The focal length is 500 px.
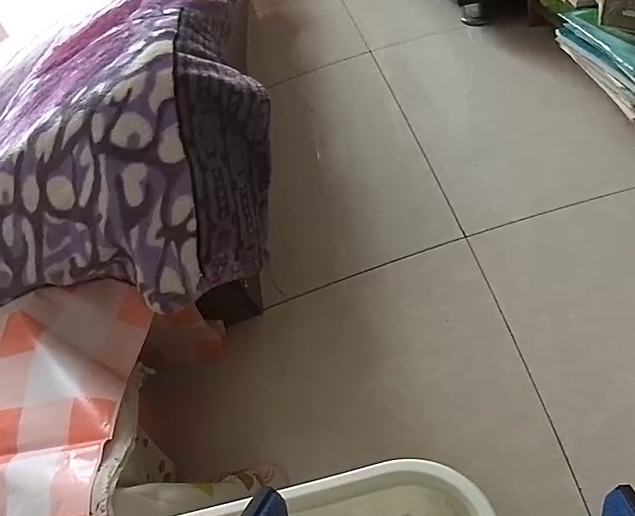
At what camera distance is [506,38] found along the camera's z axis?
934 millimetres

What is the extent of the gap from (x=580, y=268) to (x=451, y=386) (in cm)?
21.8

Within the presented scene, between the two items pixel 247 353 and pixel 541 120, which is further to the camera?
pixel 541 120

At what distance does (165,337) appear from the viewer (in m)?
0.614

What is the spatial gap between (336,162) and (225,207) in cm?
36.2

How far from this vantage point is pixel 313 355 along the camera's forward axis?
1.944 feet

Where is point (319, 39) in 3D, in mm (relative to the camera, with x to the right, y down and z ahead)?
(-25, -542, 1165)

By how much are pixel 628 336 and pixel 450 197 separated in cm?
31.0

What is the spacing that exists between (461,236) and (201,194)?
1.112 ft

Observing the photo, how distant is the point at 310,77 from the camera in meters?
1.038

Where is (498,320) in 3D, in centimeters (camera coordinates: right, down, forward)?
(20.4, 6.8, 53.8)

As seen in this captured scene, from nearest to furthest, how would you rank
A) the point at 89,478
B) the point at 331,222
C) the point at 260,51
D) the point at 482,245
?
the point at 89,478, the point at 482,245, the point at 331,222, the point at 260,51

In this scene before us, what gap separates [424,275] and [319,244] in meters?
0.166

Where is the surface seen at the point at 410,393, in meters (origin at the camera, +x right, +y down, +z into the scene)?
(0.098, 0.146, 0.519)

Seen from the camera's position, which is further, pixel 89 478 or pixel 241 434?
pixel 241 434

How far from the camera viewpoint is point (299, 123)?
92.6 cm

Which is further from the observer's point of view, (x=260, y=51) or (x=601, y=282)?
(x=260, y=51)

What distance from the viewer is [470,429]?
0.472 m

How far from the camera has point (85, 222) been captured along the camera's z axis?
43.9 cm

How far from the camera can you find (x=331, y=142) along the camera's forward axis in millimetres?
851

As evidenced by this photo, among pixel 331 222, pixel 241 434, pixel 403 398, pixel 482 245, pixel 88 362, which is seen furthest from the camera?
pixel 331 222

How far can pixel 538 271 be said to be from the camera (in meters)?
0.561

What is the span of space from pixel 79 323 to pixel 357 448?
324 millimetres
